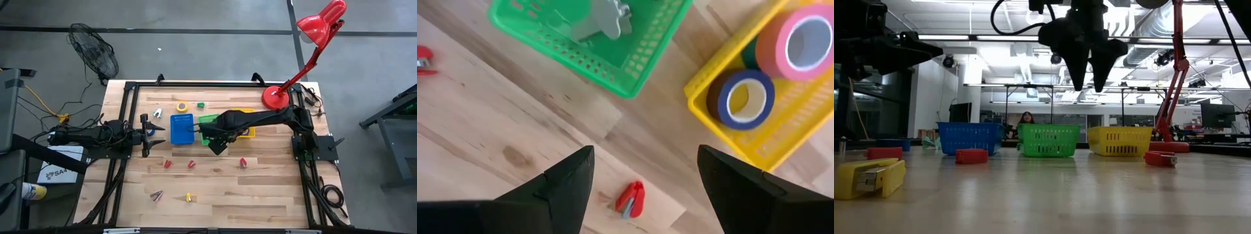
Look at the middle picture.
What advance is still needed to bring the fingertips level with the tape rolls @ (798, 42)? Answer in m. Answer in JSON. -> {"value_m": 0.107}
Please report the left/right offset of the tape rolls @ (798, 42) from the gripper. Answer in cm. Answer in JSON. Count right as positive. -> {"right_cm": 14.5}
